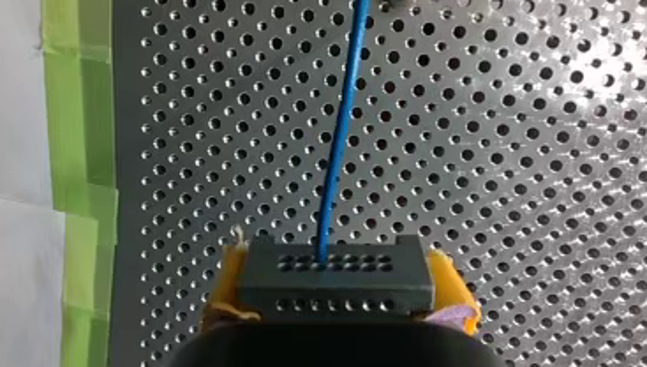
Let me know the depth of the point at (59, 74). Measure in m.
0.383 metres
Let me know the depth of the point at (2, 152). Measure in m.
0.405 metres
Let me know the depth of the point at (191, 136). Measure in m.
0.386 metres
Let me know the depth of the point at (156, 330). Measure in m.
0.436 metres
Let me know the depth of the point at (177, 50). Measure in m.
0.370 metres
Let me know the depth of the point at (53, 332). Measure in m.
0.447 metres
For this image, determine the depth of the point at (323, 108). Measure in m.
0.375 metres
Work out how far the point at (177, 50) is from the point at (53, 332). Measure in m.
0.262 metres
